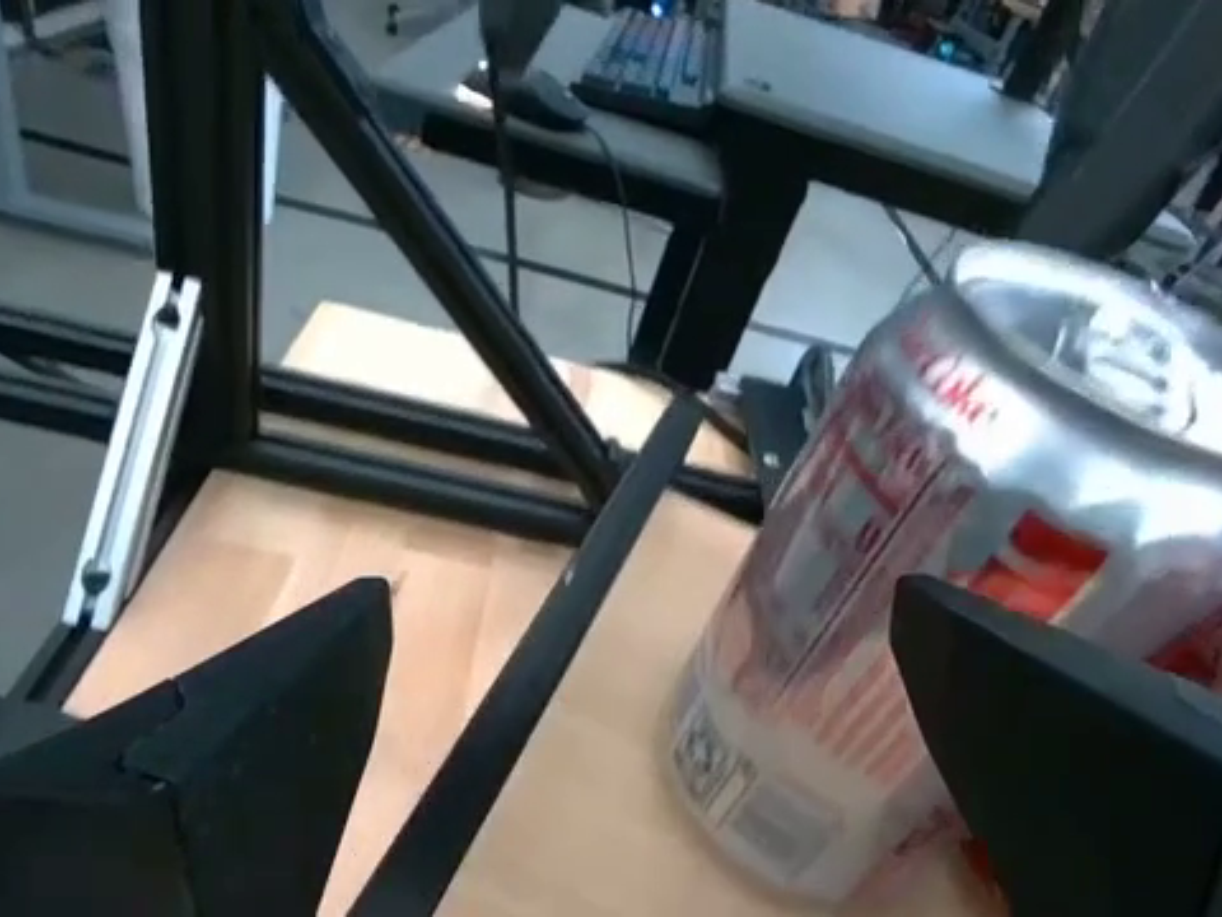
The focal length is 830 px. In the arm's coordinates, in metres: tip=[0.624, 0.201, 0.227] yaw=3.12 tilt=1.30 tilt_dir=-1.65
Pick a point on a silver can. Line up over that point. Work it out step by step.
Silver can: at (1065, 454)
Spot straight below the gripper: (530, 899)
Error right in the picture: about 0.050 m
Error up in the picture: about 0.011 m
Picture right, in the arm's axes = (cos(yaw), sin(yaw)) = (cos(3.12), sin(3.12)) = (-1.000, 0.022)
Picture up, in the arm's axes = (-sin(yaw), cos(yaw)) = (-0.022, -1.000)
Move = error right * picture right + error up * picture up = 0.050 * (-1.000, 0.022) + 0.011 * (-0.022, -1.000) = (-0.050, -0.010) m
New position = tip + move = (0.624, 0.201) + (-0.050, -0.010) = (0.574, 0.191) m
Distance to move = sqrt((-0.050)^2 + (-0.010)^2) = 0.051 m
Already lined up (within 0.02 m)? 0.051 >= 0.02, so no
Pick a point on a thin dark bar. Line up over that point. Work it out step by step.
Thin dark bar: at (418, 864)
Spot straight below the gripper: (530, 899)
Error right in the picture: about -0.023 m
Error up in the picture: about -0.013 m, ignoring height (the point only appears above the landing spot because of the viewpoint)
Picture right, in the arm's axes = (cos(yaw), sin(yaw)) = (cos(3.12), sin(3.12)) = (-1.000, 0.022)
Picture up, in the arm's axes = (-sin(yaw), cos(yaw)) = (-0.022, -1.000)
Move = error right * picture right + error up * picture up = -0.023 * (-1.000, 0.022) + (-0.013) * (-0.022, -1.000) = (0.023, 0.012) m
New position = tip + move = (0.624, 0.201) + (0.023, 0.012) = (0.647, 0.213) m
Distance to move = sqrt(0.023^2 + 0.012^2) = 0.026 m
Already lined up (within 0.02 m)? 0.026 >= 0.02, so no
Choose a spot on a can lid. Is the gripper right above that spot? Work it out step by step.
Can lid: at (1159, 368)
Spot straight below the gripper: (530, 899)
Error right in the picture: about 0.065 m
Error up in the picture: about 0.023 m
Picture right, in the arm's axes = (cos(yaw), sin(yaw)) = (cos(3.12), sin(3.12)) = (-1.000, 0.022)
Picture up, in the arm's axes = (-sin(yaw), cos(yaw)) = (-0.022, -1.000)
Move = error right * picture right + error up * picture up = 0.065 * (-1.000, 0.022) + 0.023 * (-0.022, -1.000) = (-0.066, -0.022) m
New position = tip + move = (0.624, 0.201) + (-0.066, -0.022) = (0.558, 0.179) m
Distance to move = sqrt((-0.066)^2 + (-0.022)^2) = 0.070 m
Lined up (within 0.02 m)? 0.070 >= 0.02, so no
